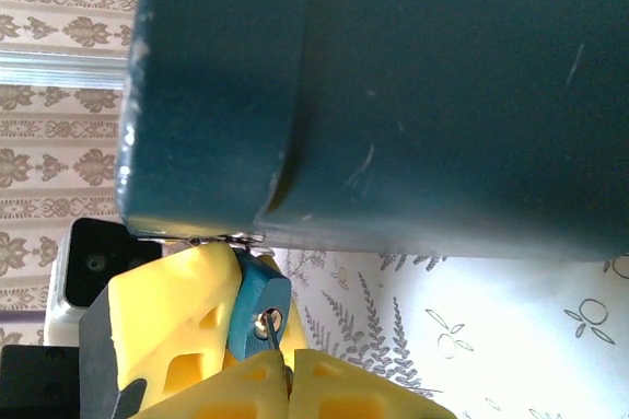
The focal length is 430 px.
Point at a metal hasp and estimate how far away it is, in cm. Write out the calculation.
Position in the image: (265, 288)
Opposite edges: (234, 305), (287, 310)
Apparent size = √((287 - 234)² + (310 - 305)²) = 53 px
Physical size ≈ 1.4 cm
Depth = focal length × physical size / apparent size = 430 × 1.4 / 53 = 11.4 cm
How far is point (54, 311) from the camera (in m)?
0.175
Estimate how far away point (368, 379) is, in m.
0.075
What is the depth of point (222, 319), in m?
0.106
